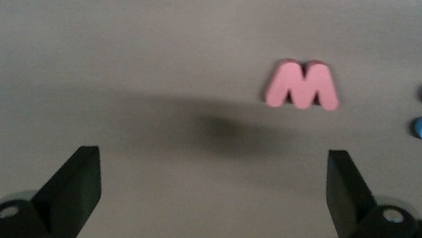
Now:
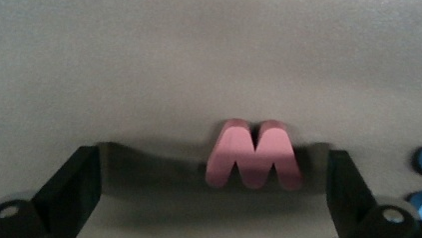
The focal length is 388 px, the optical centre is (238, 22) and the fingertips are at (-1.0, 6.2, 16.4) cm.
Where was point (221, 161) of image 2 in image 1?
[278, 87]
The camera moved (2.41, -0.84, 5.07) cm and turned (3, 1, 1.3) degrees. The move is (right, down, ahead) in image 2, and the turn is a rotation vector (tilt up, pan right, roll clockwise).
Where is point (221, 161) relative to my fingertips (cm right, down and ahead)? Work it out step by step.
In image 1: (278, 87)
Lens distortion: small
Corrected for the turn = (278, 87) rotated by (-3, -1, -1.3) degrees = (273, 107)
Parallax in y = 107 - 161 = -54 px
Pixels from centre = 107 - 22 = 85 px
Depth = (focal length * move down - pixels from centre * move ahead) / parallax = (388 * (-0.84) - 85 * 5.07) / (-54) = (-325.92 - 430.95) / (-54) = -756.87 / (-54) = 14.0 cm
Right of the camera = (x - centre x) * depth / focal length = (221 - 238) * 14.0 / 388 = -0.6 cm
Down from the camera = (y - centre y) * depth / focal length = (161 - 22) * 14.0 / 388 = 5.0 cm
From the fingertips = (right, down, depth) - fingertips = (-0.6, 5.0, 14.0) - (-1.0, 6.2, 16.4) = (0.4, -1.2, -2.4) cm
If I closed now, would that point be between the fingertips? maybe
